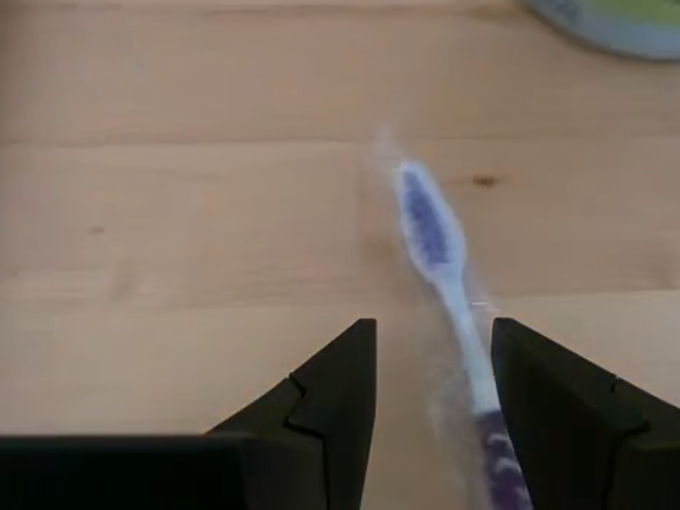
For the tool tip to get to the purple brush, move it zero centimetres to the right, two centimetres up and two centimetres forward.
